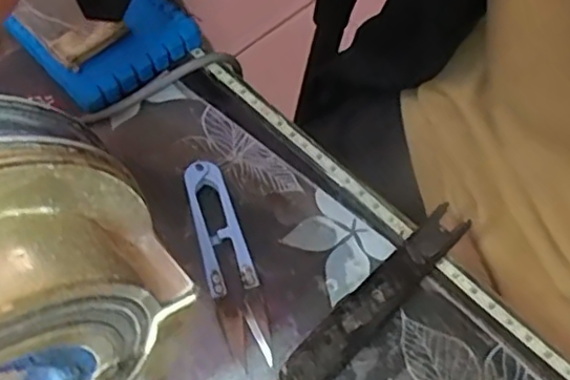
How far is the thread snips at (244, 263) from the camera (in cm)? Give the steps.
Opposite edges: (199, 160), (268, 366)
Real size ≈ 10.3 cm
Size in the image = √((268 - 199)² + (366 - 160)²) = 217 px
Focal length ≈ 650 px
Depth = focal length · real size / size in the image = 650 · 10.3 / 217 = 30.9 cm
